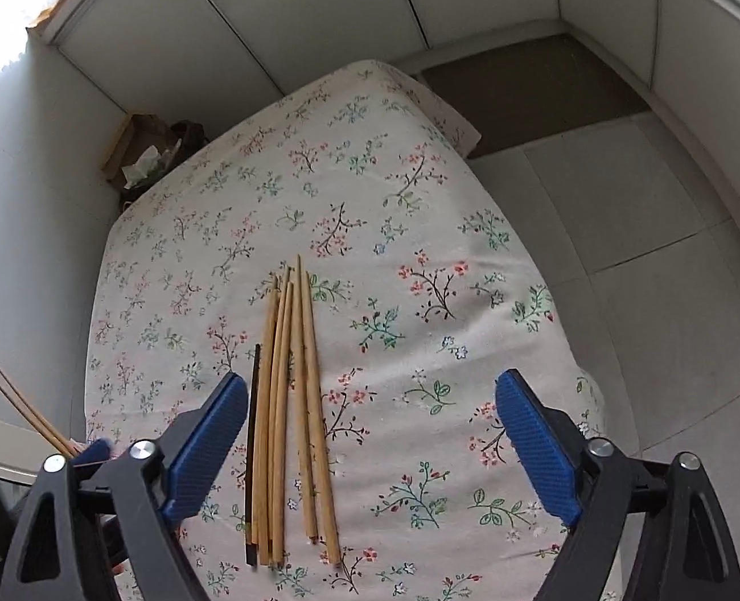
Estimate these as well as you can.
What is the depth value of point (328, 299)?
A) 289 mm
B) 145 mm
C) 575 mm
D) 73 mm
A)
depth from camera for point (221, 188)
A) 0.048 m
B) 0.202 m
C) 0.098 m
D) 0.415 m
D)
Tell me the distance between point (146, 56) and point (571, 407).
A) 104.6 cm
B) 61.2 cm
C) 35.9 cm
A)
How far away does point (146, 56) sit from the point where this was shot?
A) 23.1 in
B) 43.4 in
A)
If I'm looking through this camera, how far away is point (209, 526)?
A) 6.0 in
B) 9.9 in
B)
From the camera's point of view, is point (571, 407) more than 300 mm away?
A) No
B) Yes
A)
